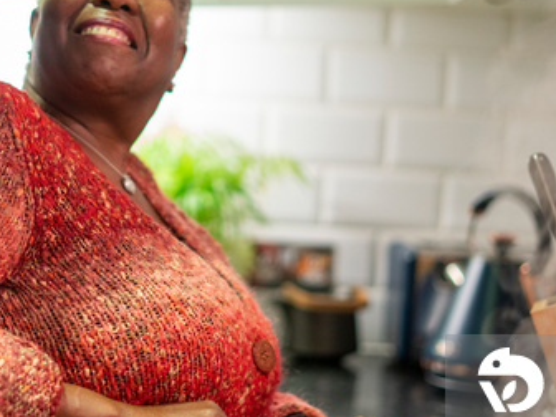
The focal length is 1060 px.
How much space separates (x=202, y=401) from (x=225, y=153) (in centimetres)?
151

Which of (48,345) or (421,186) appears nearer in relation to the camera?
(48,345)

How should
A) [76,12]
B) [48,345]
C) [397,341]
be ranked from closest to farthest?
1. [48,345]
2. [76,12]
3. [397,341]

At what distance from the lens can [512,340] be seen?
151 centimetres

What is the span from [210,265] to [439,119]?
1463 mm

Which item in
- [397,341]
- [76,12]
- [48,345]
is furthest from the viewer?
[397,341]

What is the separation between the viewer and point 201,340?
3.39ft

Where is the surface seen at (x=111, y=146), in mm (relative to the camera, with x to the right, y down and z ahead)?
(-196, -73, 1242)

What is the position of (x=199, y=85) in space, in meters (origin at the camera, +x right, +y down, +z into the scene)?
(-0.19, -0.30, 2.53)

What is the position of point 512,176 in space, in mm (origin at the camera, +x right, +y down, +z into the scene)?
(545, -77, 2543)

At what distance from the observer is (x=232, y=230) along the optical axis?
2.45 meters

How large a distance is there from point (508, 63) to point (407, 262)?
1.80ft

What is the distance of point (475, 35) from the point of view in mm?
2514

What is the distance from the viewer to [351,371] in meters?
2.32

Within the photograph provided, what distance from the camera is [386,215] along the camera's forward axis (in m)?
2.56

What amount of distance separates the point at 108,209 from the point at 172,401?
196 mm

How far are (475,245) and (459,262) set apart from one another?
0.23m

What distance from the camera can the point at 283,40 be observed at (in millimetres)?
2524

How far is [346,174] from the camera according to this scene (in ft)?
8.38

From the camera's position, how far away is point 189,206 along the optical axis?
91.6 inches

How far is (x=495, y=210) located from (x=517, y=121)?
0.72 ft

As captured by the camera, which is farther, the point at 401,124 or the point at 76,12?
the point at 401,124

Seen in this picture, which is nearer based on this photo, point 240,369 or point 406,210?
point 240,369
